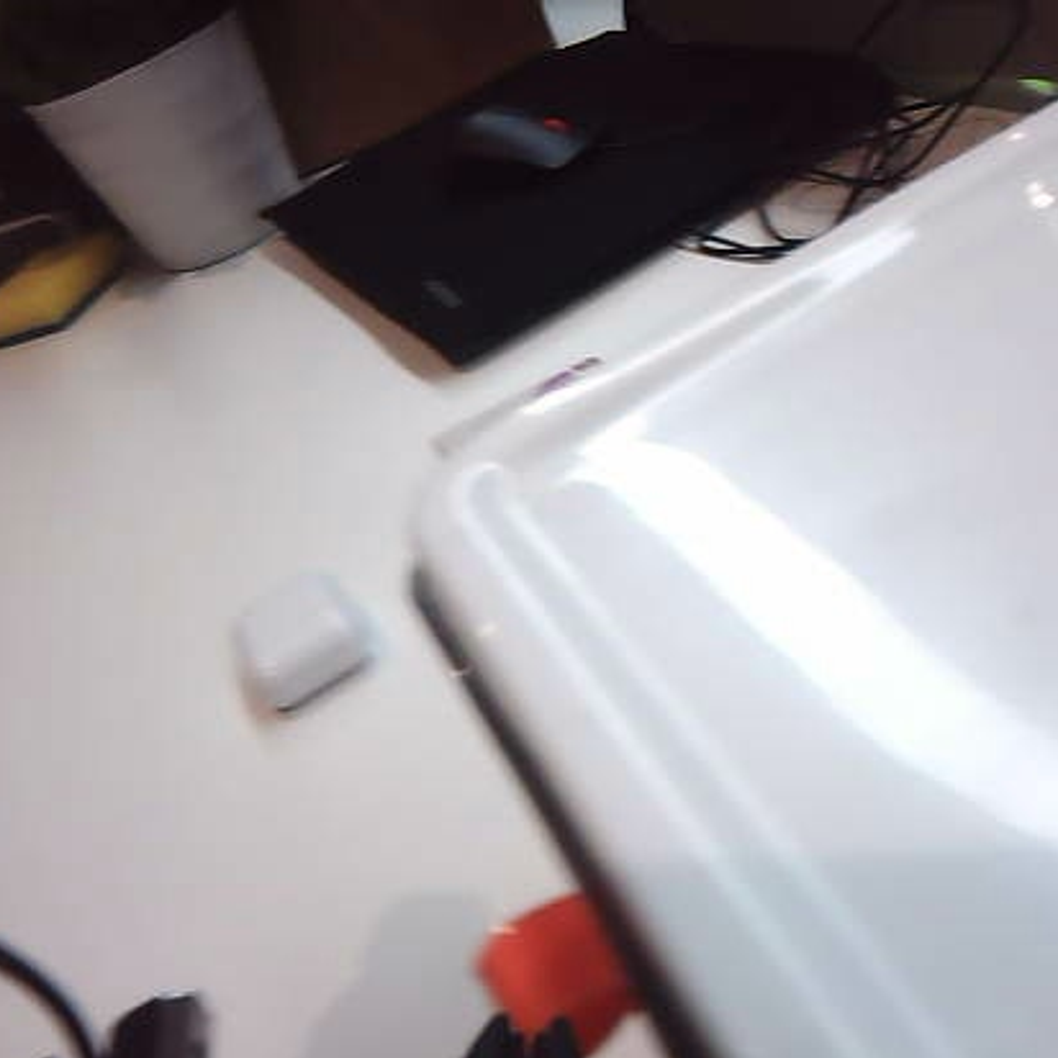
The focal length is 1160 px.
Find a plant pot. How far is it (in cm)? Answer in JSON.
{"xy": [173, 139], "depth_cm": 80.0}
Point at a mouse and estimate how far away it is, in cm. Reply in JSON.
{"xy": [499, 134], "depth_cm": 67.4}
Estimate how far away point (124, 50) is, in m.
0.77
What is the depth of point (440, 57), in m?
0.91
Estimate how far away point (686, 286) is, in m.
0.55
